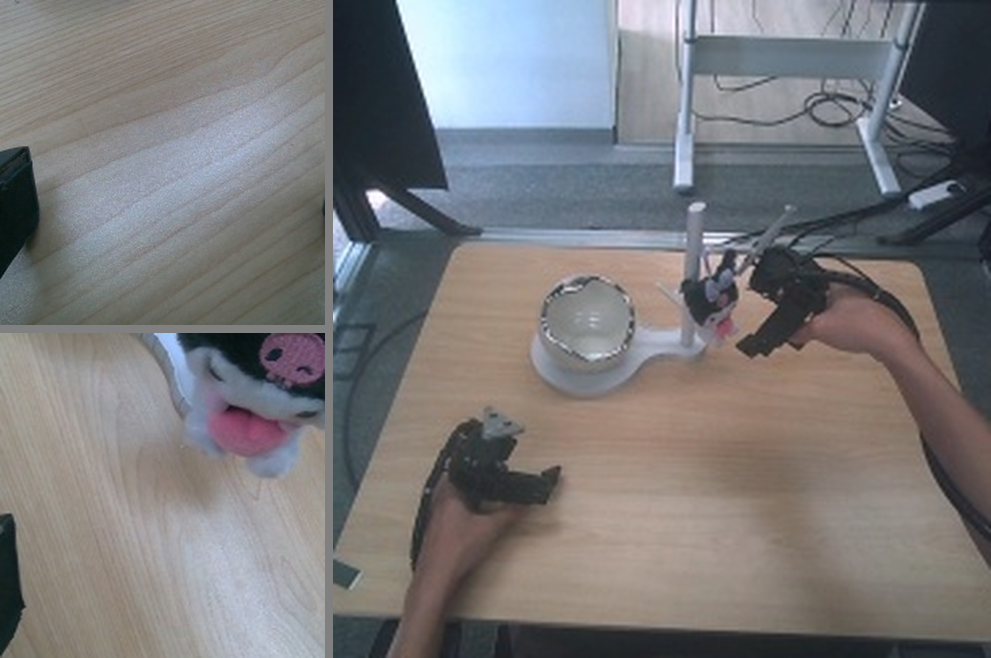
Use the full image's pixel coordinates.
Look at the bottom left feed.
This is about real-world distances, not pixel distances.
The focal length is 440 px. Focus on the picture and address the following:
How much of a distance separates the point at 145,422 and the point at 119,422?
1.5 centimetres

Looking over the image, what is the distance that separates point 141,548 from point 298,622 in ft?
0.332

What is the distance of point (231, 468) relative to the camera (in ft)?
0.858

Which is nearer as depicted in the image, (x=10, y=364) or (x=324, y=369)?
(x=324, y=369)

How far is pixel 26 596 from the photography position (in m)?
0.238

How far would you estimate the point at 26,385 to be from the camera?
0.256 metres

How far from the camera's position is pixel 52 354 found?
0.260 m

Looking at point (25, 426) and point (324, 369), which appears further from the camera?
point (25, 426)

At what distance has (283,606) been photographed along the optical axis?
0.252 metres

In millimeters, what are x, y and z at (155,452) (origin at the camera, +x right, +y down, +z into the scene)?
(-4, -25, 258)

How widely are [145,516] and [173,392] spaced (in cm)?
7.6

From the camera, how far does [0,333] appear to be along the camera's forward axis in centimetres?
25.9

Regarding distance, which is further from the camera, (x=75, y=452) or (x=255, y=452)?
(x=75, y=452)

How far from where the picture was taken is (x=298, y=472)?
0.871 ft

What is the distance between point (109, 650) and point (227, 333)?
0.586ft

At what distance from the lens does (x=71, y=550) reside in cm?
24.4

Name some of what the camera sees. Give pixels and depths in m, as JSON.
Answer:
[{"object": "plush toy", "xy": [324, 350], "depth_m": 0.122}]

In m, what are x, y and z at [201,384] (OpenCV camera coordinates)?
(0.014, -0.041, 0.163)
